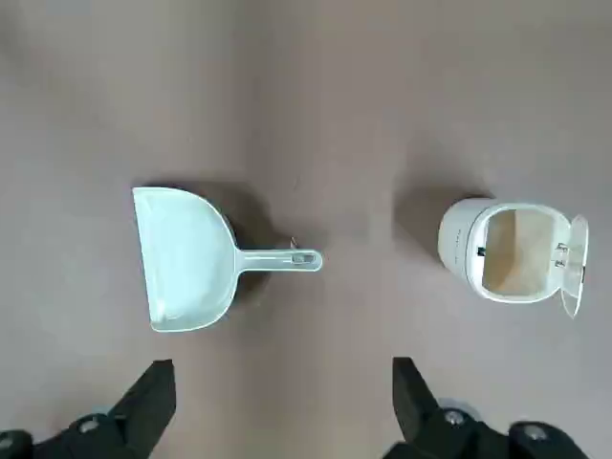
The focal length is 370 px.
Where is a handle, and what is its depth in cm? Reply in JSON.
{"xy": [251, 260], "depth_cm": 54.8}
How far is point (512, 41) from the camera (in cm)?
55.0
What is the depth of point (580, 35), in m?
0.550
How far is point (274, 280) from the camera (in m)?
0.607
